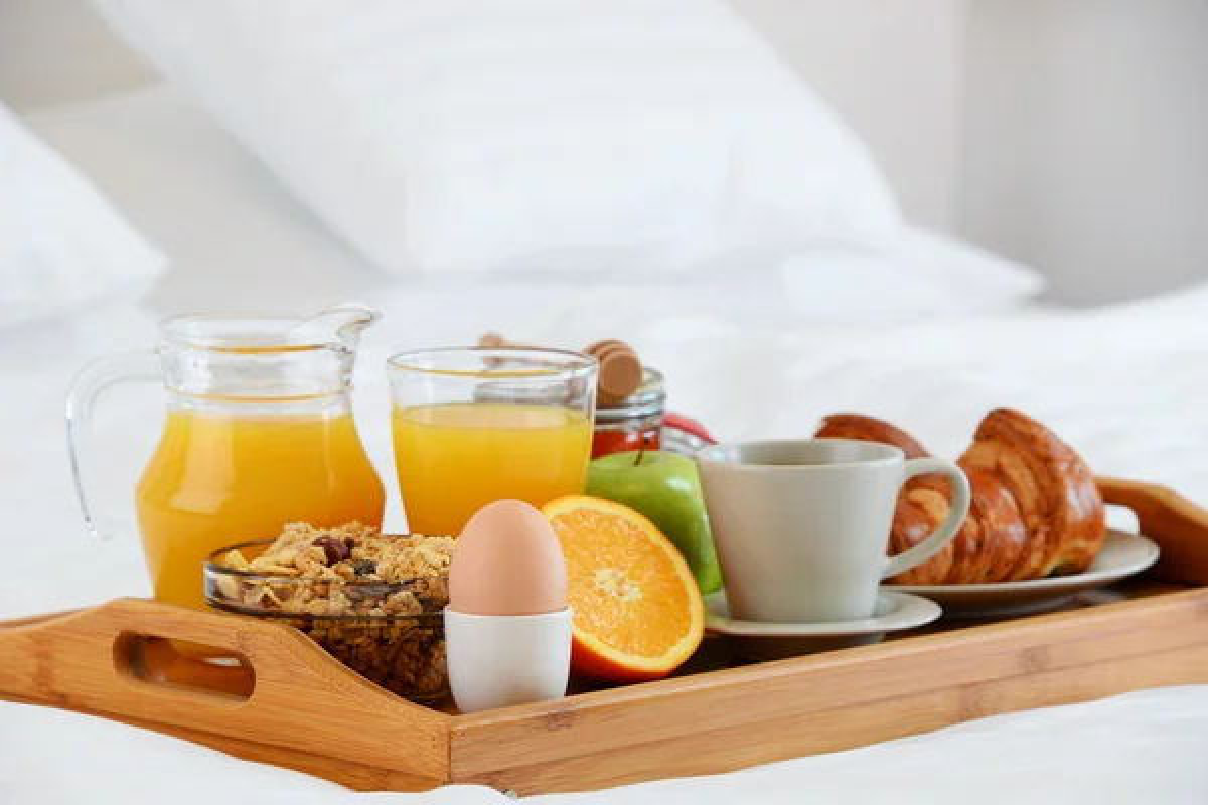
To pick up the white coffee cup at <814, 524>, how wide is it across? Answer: About 0.4 ft.
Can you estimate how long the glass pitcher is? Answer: About 0.5 ft.
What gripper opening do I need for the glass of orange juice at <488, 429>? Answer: About 0.3 ft.
